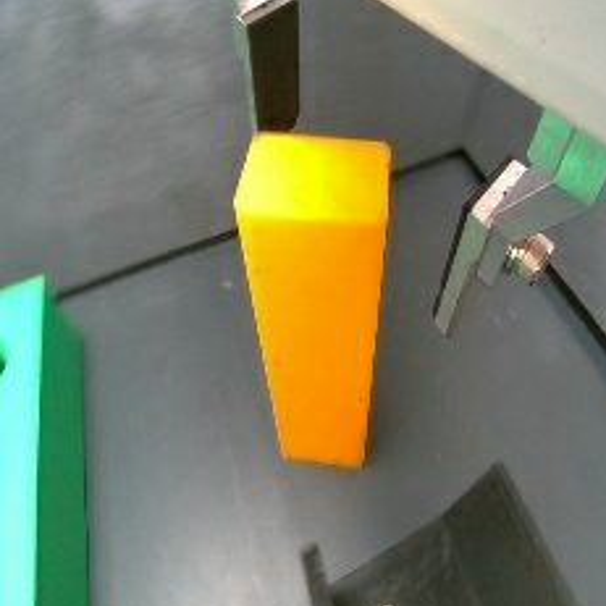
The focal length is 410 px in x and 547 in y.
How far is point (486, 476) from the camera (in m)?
0.206
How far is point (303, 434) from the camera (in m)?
0.222
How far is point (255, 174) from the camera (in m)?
0.139
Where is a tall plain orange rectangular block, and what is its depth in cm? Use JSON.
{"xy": [310, 213], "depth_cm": 13.0}
